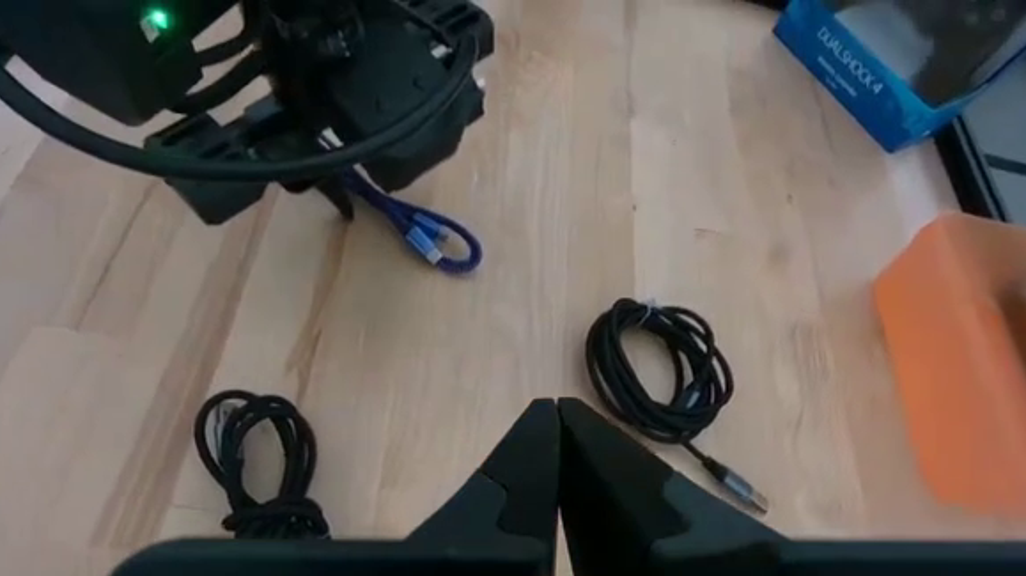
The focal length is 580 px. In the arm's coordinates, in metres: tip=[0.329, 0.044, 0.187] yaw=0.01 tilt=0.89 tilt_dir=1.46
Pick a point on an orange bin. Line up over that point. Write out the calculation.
Orange bin: at (964, 289)
Where the gripper would land: (457, 560)
Offset right in the image ≈ 0.289 m
Offset up in the image ≈ 0.148 m
Image right, in the arm's axes = (cos(yaw), sin(yaw)) = (cos(0.01), sin(0.01)) = (1.000, 0.010)
Image up, in the arm's axes = (-sin(yaw), cos(yaw)) = (-0.010, 1.000)
Move = offset right * image right + offset up * image up = 0.289 * (1.000, 0.010) + 0.148 * (-0.010, 1.000) = (0.288, 0.151) m
New position = tip + move = (0.329, 0.044) + (0.288, 0.151) = (0.617, 0.195) m
Length of the move = sqrt(0.288^2 + 0.151^2) = 0.325 m
Lined up to begin with (within 0.02 m)? 0.325 >= 0.02, so no
